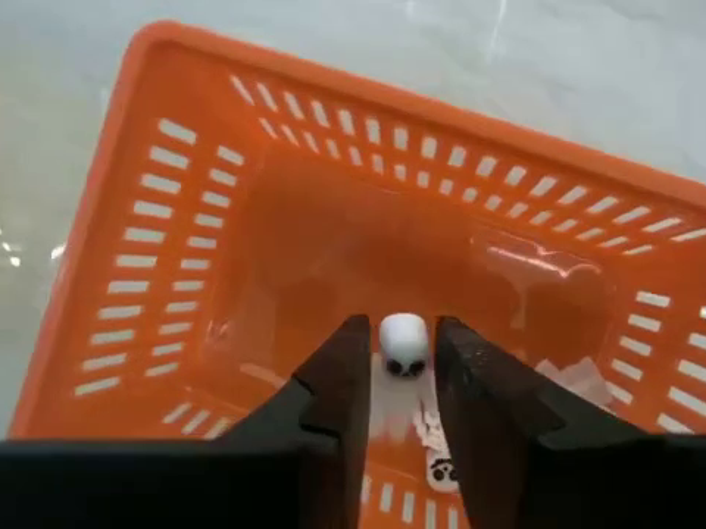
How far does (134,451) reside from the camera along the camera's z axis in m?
0.035

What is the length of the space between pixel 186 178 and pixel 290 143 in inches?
1.36

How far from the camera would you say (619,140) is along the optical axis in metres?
0.148

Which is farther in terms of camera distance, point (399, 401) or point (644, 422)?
point (399, 401)

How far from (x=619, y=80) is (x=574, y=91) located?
1.4 cm

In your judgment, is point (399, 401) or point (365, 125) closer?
point (365, 125)

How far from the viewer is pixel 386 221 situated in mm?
155

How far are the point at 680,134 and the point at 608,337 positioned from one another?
67 millimetres

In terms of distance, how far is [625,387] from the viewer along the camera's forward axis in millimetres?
132

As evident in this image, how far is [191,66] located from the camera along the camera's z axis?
11.3 cm

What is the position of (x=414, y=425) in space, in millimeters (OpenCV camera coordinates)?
(19, 51, 153)

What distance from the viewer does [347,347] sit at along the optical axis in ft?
0.288

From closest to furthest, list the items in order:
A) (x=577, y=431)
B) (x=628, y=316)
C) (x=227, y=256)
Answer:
(x=577, y=431) → (x=628, y=316) → (x=227, y=256)

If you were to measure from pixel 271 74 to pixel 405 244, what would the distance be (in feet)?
0.226

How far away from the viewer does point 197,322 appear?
0.160m

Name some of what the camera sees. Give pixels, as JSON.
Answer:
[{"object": "tiny white skull trinket", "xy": [403, 341]}]

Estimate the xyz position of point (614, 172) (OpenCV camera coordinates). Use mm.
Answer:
(52, -18, 93)

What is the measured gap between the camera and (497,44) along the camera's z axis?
0.154 meters
